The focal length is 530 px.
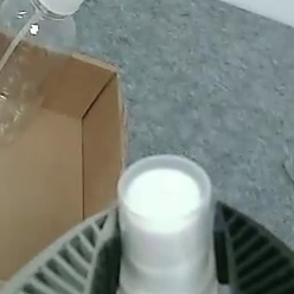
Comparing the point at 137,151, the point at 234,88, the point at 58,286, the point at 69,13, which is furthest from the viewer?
the point at 234,88

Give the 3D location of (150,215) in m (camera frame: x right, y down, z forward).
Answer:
(0.001, 0.015, 0.120)

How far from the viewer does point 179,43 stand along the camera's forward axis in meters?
0.498

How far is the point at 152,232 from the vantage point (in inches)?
4.74

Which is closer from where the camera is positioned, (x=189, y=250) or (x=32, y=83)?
(x=189, y=250)

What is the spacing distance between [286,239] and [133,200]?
33.1cm

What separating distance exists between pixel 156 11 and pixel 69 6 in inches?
10.23

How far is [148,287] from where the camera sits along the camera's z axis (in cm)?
12.8

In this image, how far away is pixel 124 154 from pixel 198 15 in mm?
272

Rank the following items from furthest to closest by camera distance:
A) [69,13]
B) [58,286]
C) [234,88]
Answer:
1. [234,88]
2. [69,13]
3. [58,286]

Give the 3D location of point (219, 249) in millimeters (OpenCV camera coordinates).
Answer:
(17, 24, 123)

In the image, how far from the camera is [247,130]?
47.9 centimetres

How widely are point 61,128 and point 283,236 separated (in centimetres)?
19.9

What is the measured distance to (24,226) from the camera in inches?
12.34

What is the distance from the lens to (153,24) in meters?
0.492

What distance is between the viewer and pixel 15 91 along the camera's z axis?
12.02 inches

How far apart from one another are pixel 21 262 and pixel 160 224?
20.1 centimetres

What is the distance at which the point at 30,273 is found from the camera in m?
0.107

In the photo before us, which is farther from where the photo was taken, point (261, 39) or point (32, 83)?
point (261, 39)

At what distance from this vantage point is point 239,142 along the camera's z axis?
0.464 m

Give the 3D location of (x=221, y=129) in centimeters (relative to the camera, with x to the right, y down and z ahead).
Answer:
(6.4, -1.5, 46.1)

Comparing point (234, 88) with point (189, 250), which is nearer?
point (189, 250)

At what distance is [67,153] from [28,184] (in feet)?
0.124
